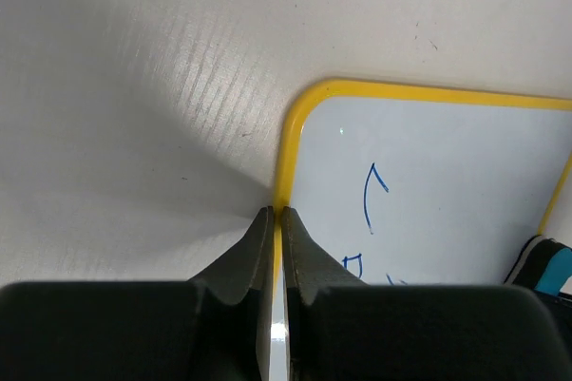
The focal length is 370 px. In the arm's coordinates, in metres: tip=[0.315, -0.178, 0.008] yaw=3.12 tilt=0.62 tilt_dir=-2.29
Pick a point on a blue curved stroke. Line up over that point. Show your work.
Blue curved stroke: at (372, 167)
Where the gripper would land: (276, 214)
Error right in the image ~ 0.045 m
Error up in the image ~ 0.012 m
Image right, in the arm's axes = (cos(yaw), sin(yaw)) = (cos(3.12), sin(3.12)) = (-1.000, 0.022)
Image up, in the arm's axes = (-sin(yaw), cos(yaw)) = (-0.022, -1.000)
Move = error right * image right + error up * image up = 0.045 * (-1.000, 0.022) + 0.012 * (-0.022, -1.000) = (-0.045, -0.011) m
New position = tip + move = (0.315, -0.178) + (-0.045, -0.011) = (0.270, -0.189) m
Length of the move = sqrt((-0.045)**2 + (-0.011)**2) = 0.046 m
Already lined up (within 0.02 m)? 0.046 >= 0.02, so no
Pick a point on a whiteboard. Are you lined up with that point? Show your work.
Whiteboard: at (417, 191)
Where the gripper would land: (276, 214)
Error right in the image ~ 0.074 m
Error up in the image ~ -0.005 m (measured parallel to the ground, though from here the point appears above the landing spot)
Image right, in the arm's axes = (cos(yaw), sin(yaw)) = (cos(3.12), sin(3.12)) = (-1.000, 0.022)
Image up, in the arm's axes = (-sin(yaw), cos(yaw)) = (-0.022, -1.000)
Move = error right * image right + error up * image up = 0.074 * (-1.000, 0.022) + (-0.005) * (-0.022, -1.000) = (-0.074, 0.007) m
New position = tip + move = (0.315, -0.178) + (-0.074, 0.007) = (0.241, -0.171) m
Length of the move = sqrt((-0.074)**2 + 0.007**2) = 0.074 m
Lined up (within 0.02 m)? 0.074 >= 0.02, so no
